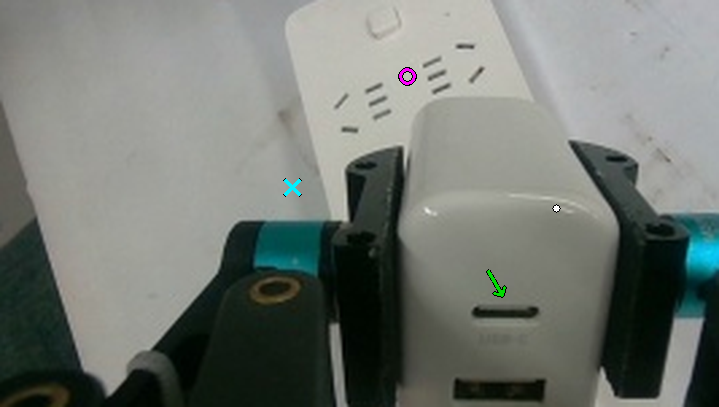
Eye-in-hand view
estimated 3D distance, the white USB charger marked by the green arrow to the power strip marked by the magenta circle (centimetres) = 16.1
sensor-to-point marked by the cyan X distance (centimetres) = 27.3
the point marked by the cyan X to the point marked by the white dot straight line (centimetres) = 20.2
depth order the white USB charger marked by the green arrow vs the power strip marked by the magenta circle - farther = power strip
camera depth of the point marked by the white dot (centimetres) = 7.9
